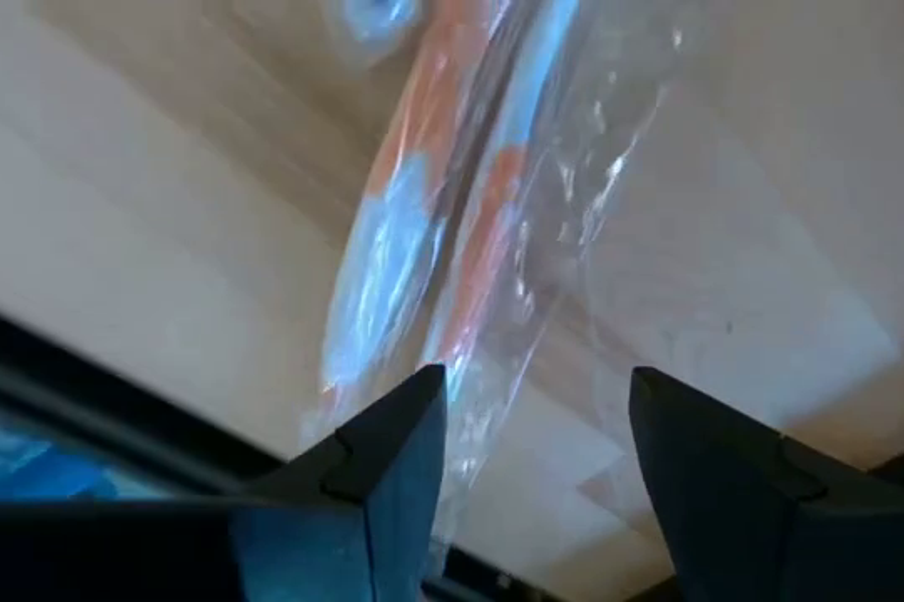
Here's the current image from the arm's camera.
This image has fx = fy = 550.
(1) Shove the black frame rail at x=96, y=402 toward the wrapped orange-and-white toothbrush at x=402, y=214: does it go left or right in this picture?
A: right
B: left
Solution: A
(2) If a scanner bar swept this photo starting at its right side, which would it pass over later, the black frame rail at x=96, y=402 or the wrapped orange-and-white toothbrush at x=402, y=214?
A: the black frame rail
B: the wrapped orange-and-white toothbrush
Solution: A
